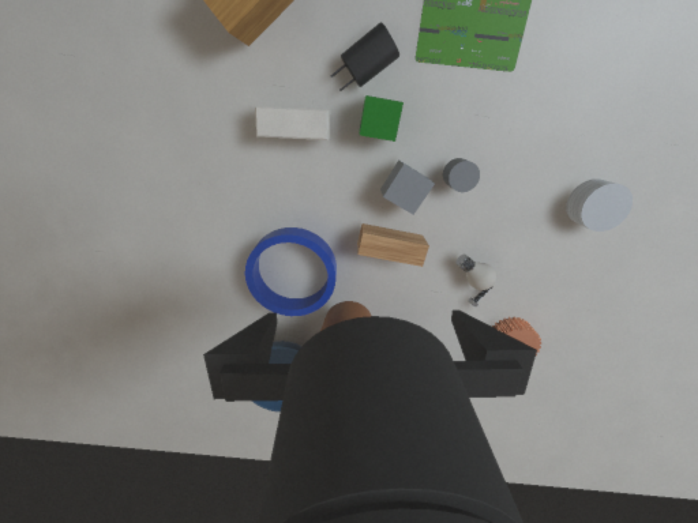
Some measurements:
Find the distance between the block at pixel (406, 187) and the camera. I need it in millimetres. ~297 mm.
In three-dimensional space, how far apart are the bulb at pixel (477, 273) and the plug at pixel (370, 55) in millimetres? ~221 mm.
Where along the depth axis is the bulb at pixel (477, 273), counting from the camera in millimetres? ~340 mm.
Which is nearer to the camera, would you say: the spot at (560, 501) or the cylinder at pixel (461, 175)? The cylinder at pixel (461, 175).
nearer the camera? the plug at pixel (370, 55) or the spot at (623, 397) The plug at pixel (370, 55).
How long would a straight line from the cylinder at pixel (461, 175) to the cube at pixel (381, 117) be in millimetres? ~89 mm.
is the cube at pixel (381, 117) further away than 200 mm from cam Yes.
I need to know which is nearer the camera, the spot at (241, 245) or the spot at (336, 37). The spot at (336, 37).
